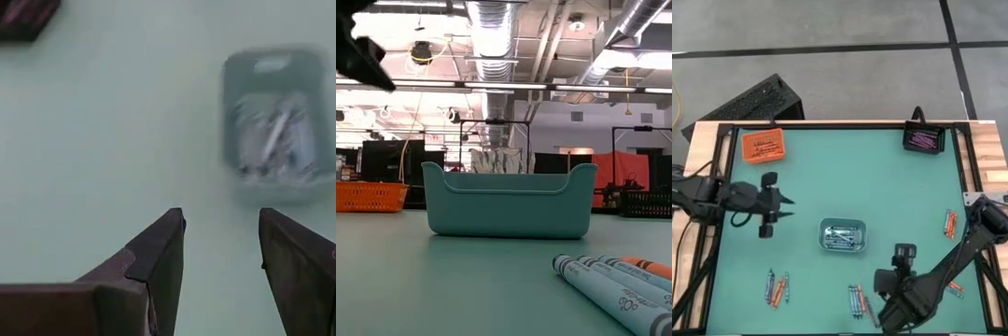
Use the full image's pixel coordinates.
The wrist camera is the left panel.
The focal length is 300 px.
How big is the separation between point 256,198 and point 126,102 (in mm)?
200

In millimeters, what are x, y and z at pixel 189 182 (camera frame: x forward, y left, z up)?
(293, -22, -14)

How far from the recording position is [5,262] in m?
0.285

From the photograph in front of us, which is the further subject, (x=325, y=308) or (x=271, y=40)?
(x=271, y=40)

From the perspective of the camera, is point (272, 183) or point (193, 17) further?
point (193, 17)

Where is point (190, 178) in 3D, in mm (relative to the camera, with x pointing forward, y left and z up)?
(295, -23, -11)

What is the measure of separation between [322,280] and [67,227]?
0.266 meters

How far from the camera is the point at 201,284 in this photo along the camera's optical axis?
238 mm

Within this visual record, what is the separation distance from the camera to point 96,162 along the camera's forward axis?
1.081 feet

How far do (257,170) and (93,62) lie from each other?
11.18 inches

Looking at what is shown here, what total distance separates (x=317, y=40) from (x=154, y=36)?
0.728ft

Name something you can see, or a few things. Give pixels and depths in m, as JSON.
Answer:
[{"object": "grey tray", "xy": [282, 126], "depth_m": 0.296}]

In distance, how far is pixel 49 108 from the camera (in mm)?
394

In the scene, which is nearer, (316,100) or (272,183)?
(272,183)

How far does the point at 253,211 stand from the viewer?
0.264 m

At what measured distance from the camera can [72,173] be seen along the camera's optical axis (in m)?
0.328

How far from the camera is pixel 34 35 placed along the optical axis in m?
0.497

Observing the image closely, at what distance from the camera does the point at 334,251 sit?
68 millimetres
